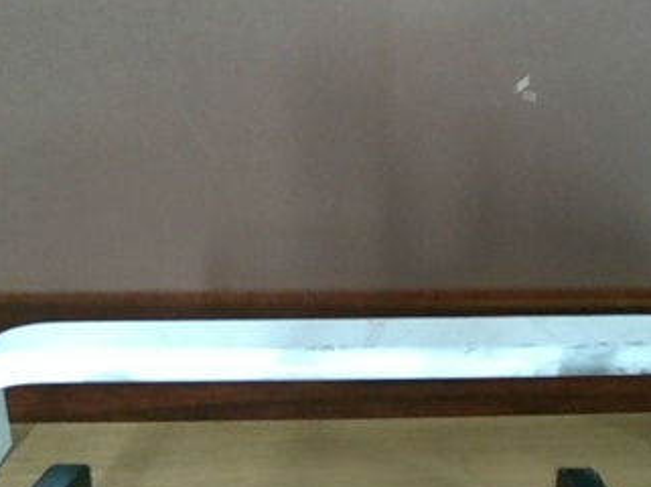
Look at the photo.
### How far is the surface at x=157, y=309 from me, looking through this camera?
around 0.316m

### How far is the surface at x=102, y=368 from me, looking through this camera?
around 0.158m

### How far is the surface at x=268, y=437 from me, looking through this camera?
around 0.183m

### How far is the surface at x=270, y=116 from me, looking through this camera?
around 0.294m

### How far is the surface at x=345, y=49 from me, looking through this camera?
around 0.282m

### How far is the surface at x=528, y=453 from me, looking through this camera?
around 0.175m

